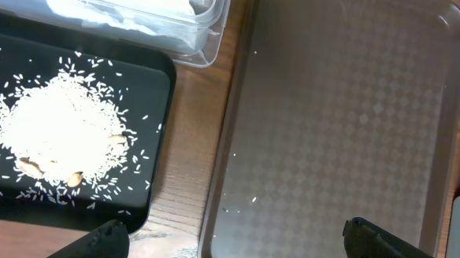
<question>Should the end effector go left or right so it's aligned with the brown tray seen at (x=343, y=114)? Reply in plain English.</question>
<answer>Compared with the jaws, the brown tray seen at (x=343, y=114) is off to the right.</answer>
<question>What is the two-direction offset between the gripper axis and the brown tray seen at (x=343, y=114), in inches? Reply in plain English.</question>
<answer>To line the gripper up with the brown tray seen at (x=343, y=114) in its own frame, it should move 5.5 inches right and 1.5 inches down.</answer>
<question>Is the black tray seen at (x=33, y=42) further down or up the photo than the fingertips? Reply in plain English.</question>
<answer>The black tray seen at (x=33, y=42) is further up in the photo.</answer>
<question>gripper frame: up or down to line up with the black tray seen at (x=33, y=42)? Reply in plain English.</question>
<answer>In the tool frame, the vertical direction toward the black tray seen at (x=33, y=42) is up.</answer>
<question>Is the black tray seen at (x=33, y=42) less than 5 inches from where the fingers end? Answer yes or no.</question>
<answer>no</answer>
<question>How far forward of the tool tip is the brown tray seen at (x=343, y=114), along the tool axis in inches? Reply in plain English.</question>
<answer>The fingertips would draw level with the brown tray seen at (x=343, y=114) after a forward move of 9.3 inches.</answer>
